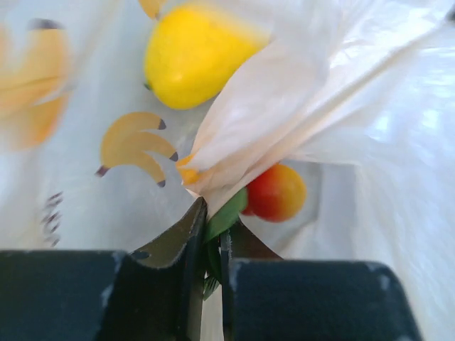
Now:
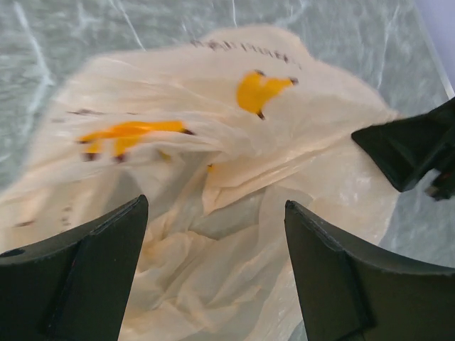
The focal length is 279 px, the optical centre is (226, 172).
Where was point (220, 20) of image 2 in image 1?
out of view
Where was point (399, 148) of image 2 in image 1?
moved
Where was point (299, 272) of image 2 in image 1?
on the gripper
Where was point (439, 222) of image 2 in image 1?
out of view
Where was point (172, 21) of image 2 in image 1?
out of view
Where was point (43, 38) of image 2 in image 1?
out of view
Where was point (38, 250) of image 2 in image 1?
on the gripper
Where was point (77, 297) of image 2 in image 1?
on the gripper
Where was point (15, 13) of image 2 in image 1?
out of view
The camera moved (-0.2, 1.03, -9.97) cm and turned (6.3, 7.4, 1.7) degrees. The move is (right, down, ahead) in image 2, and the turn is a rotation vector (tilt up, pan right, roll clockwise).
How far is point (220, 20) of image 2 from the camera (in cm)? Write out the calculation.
Match in image 1: out of view, so can't triangulate
Depth by eye ≈ 38.2 cm
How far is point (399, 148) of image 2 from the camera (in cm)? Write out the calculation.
Match in image 1: it moved, so can't triangulate
Depth by eye ≈ 23.6 cm
